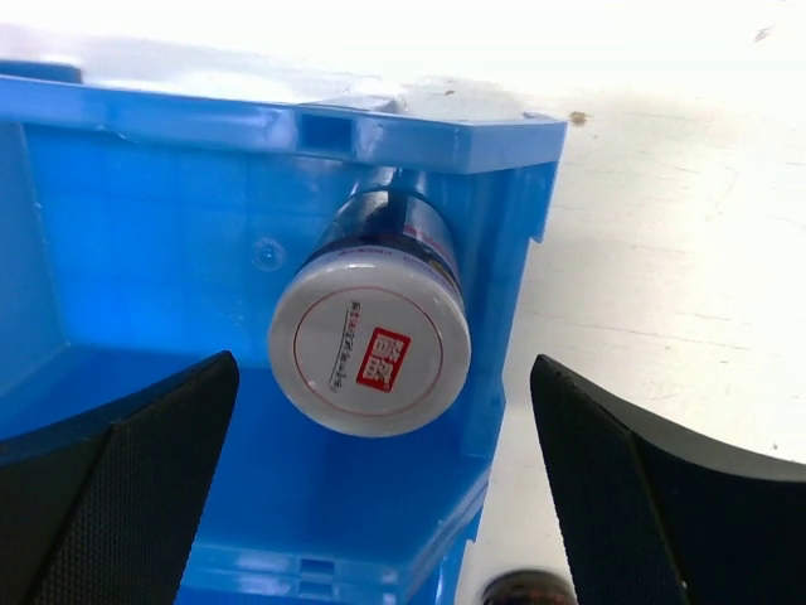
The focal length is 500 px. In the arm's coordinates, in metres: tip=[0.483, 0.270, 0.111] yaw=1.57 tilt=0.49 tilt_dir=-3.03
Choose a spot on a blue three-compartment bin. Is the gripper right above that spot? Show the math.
Blue three-compartment bin: pixel (160, 214)
Spot straight below the gripper: (382, 365)
Gap right in the picture ≈ -0.114 m
Gap up in the picture ≈ 0.025 m
Picture right, in the arm's axes = (cos(yaw), sin(yaw)) = (cos(1.57), sin(1.57)) = (0.001, 1.000)
Picture up, in the arm's axes = (-sin(yaw), cos(yaw)) = (-1.000, 0.001)
Move = gap right · picture right + gap up · picture up = -0.114 · (0.001, 1.000) + 0.025 · (-1.000, 0.001) = (-0.025, -0.114) m
Goal = tip + move = (0.483, 0.270) + (-0.025, -0.114) = (0.458, 0.156) m
Length of the move = √((-0.025)² + (-0.114)²) = 0.117 m
Lined up (within 0.02 m)? 0.117 ≥ 0.02, so no
